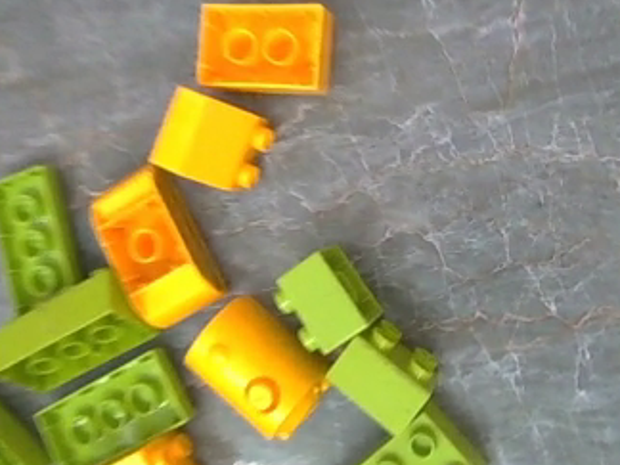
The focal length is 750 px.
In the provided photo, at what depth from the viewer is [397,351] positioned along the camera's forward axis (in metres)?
0.28

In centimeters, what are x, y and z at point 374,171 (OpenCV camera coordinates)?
(2.4, -2.4, 29.2)

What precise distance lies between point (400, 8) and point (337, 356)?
136 millimetres

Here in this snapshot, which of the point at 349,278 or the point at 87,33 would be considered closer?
the point at 349,278

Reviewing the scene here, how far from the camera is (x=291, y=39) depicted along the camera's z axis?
276 mm

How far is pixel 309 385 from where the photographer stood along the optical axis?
0.28 m

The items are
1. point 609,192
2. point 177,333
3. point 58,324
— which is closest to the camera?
point 609,192

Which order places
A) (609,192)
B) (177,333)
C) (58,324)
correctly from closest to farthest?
(609,192), (58,324), (177,333)

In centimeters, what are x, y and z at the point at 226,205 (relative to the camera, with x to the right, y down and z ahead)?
(-3.5, -1.1, 30.8)

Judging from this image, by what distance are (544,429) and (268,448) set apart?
0.345ft

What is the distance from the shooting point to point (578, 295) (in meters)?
0.28

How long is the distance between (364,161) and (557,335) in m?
0.09

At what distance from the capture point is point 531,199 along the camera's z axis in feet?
0.91

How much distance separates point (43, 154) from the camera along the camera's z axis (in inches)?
12.99

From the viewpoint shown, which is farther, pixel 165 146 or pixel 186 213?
pixel 186 213

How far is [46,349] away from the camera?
0.999 feet

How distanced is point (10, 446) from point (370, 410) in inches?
6.27

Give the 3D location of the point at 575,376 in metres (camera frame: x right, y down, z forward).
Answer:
(0.093, 0.050, 0.279)

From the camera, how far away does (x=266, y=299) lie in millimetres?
306

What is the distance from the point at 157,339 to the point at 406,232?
0.375 ft

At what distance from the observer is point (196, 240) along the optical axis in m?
0.30

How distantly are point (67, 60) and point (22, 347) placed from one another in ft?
0.41
